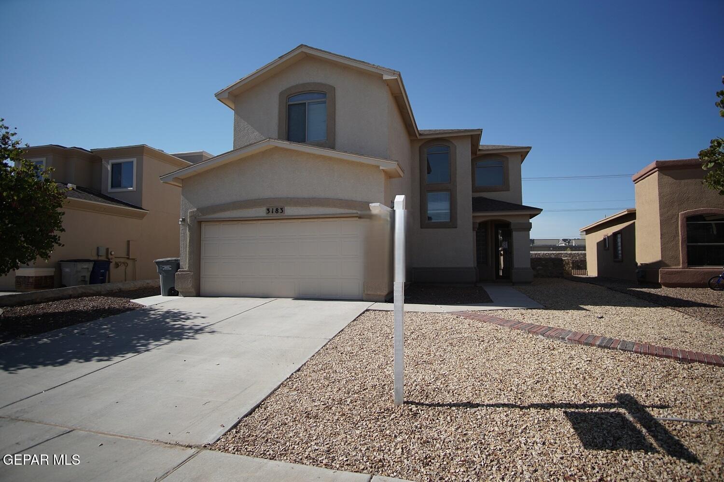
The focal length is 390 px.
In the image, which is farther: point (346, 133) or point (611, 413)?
point (346, 133)

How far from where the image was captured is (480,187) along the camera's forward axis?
18.2 metres

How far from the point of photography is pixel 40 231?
28.6 feet

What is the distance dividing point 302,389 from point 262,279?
679 cm

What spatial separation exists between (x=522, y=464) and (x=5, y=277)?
59.6 ft

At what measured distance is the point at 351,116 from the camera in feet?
40.0

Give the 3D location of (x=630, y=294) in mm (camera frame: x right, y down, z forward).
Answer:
(8279, 1644, 12125)

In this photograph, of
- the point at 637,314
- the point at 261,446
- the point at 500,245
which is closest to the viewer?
the point at 261,446

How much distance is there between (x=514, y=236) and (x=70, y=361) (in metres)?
14.7

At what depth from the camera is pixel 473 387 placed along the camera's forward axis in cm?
436

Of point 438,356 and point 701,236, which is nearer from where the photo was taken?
point 438,356

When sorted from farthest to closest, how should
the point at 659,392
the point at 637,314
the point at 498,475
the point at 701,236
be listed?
the point at 701,236, the point at 637,314, the point at 659,392, the point at 498,475

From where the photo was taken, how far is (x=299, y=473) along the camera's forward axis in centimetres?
303

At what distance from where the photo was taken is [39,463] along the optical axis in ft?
10.7

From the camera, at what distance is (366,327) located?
7258 millimetres

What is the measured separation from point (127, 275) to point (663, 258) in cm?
2111

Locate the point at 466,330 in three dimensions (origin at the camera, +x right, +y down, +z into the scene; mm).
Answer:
(1808, 1556, 6836)

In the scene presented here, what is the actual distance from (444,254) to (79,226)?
14.0 meters

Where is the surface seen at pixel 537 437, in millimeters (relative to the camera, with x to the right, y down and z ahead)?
(1496, 1673, 3346)

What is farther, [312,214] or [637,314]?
[312,214]

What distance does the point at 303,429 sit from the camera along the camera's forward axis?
3.63 m

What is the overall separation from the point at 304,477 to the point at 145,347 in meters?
4.52

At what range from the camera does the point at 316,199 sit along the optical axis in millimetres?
10461
